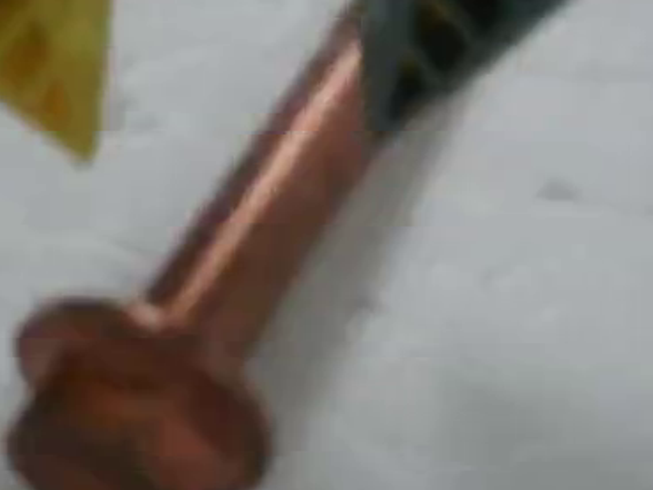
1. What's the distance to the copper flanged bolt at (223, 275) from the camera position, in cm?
11 centimeters
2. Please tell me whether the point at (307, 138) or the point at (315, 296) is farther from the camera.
the point at (315, 296)
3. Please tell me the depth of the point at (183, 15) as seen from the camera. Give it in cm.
13 centimeters
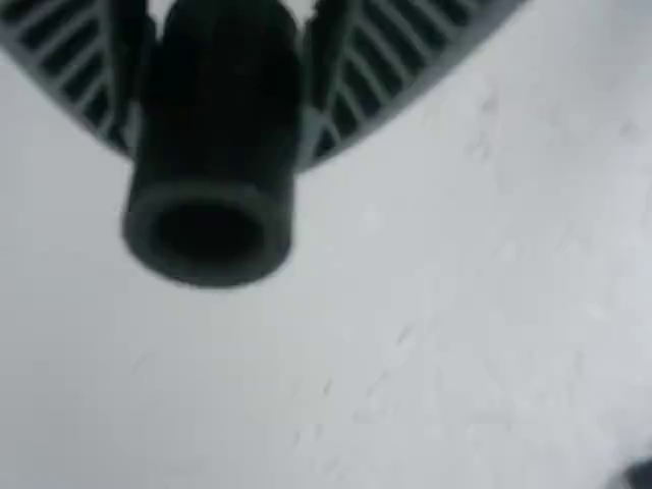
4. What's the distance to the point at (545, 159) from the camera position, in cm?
29 centimeters
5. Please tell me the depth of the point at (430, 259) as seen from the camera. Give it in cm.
28 centimeters
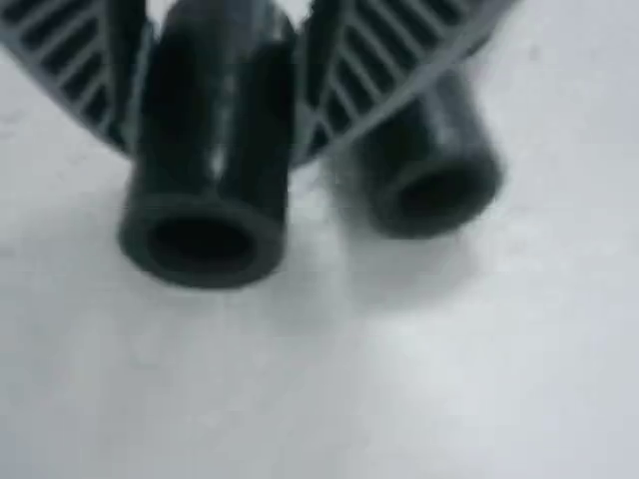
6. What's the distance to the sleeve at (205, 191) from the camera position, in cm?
8 centimeters
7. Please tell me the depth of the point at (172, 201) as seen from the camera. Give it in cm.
8 centimeters
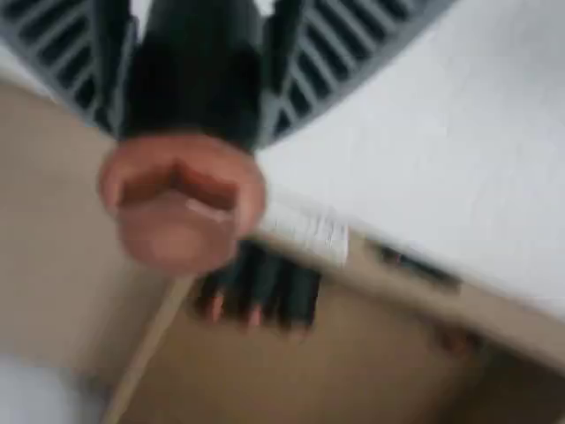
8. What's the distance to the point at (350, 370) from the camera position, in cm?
29 centimeters
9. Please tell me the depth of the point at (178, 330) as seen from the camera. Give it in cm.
30 centimeters
